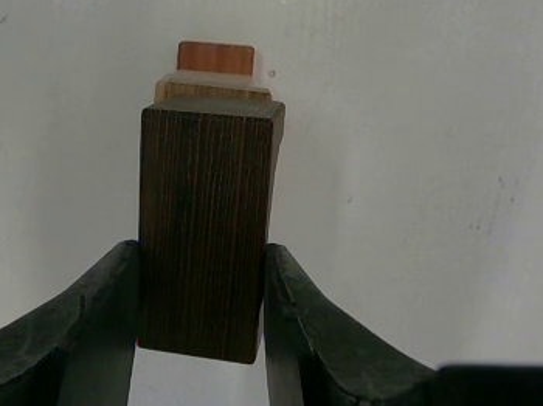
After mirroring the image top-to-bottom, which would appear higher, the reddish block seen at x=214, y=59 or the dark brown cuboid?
the dark brown cuboid
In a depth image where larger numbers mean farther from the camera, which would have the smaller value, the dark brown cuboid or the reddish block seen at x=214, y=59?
the dark brown cuboid
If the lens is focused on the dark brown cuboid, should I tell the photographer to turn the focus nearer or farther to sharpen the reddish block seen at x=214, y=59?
farther
